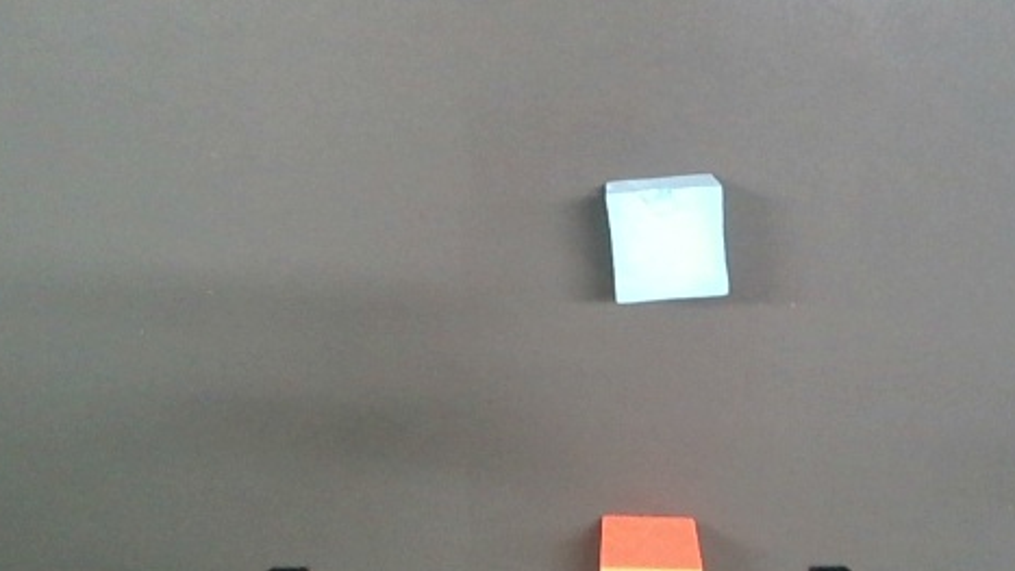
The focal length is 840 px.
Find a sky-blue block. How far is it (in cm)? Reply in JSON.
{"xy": [663, 220], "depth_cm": 44.7}
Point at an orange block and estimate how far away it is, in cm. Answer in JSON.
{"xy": [648, 556], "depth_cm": 51.2}
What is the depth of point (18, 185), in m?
0.505
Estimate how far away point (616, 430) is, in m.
0.538
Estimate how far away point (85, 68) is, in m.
0.487
